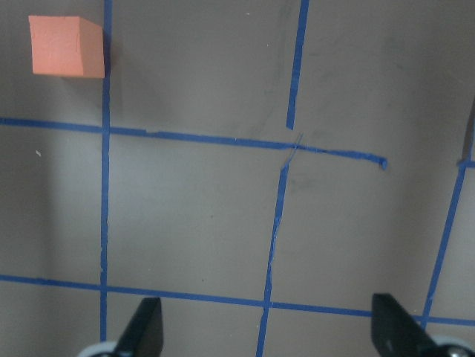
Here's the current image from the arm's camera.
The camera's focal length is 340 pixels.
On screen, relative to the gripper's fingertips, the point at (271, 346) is lower.
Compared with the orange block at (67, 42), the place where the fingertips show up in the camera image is lower.
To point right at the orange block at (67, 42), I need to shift 20.6cm left and 18.6cm up.
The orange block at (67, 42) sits 38.3cm from the camera.
